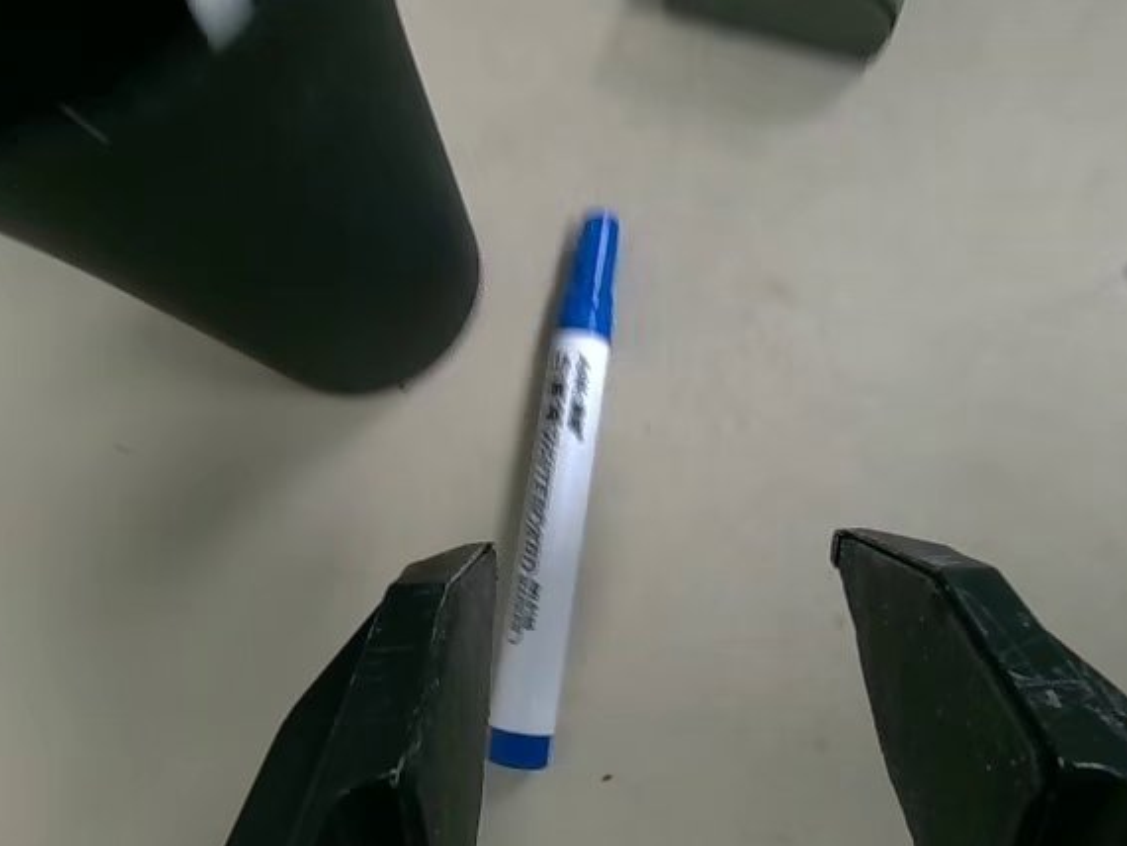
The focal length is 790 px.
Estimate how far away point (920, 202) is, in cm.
18.2
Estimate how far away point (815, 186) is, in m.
0.184
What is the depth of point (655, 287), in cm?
18.3
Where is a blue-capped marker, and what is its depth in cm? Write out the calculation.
Position in the image: (558, 483)
Opposite edges: (515, 767), (602, 212)
Size in pixels = sqrt((602 - 515)^2 + (767 - 212)^2) = 562 px
Real size ≈ 12.4 cm
Depth = focal length * real size / size in pixels = 790 * 12.4 / 562 = 17.4 cm
